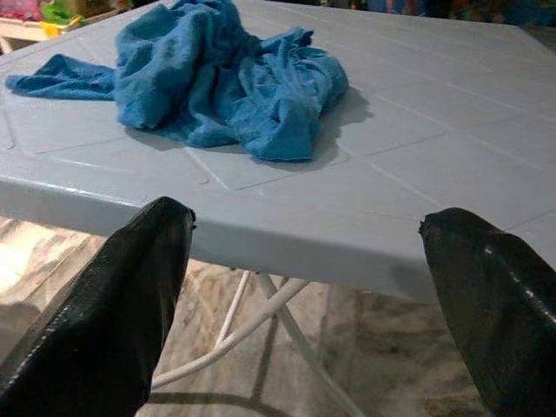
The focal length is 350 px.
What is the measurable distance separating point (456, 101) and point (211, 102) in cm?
27.9

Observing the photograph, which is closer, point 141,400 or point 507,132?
point 141,400

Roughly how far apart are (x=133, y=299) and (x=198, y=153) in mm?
234

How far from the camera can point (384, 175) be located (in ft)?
0.895

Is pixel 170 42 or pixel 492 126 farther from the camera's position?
pixel 492 126

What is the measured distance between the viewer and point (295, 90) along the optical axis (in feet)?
0.970

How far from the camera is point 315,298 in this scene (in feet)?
3.370

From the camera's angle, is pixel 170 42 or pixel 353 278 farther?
pixel 170 42

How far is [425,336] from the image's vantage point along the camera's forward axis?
0.944 meters

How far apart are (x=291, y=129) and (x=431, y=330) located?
896 millimetres

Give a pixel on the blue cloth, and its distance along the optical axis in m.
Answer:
(221, 82), 0.310 m

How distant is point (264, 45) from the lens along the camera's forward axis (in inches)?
14.13

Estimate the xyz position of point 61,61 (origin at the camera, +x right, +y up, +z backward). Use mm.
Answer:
(-243, 164, -386)

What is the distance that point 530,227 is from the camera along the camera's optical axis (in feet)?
0.763

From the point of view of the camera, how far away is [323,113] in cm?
35.1

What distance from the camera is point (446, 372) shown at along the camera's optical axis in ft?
2.880

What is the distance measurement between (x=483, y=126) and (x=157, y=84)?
0.311 meters

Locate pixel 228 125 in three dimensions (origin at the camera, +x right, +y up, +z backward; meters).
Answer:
(-0.043, 0.069, -0.292)
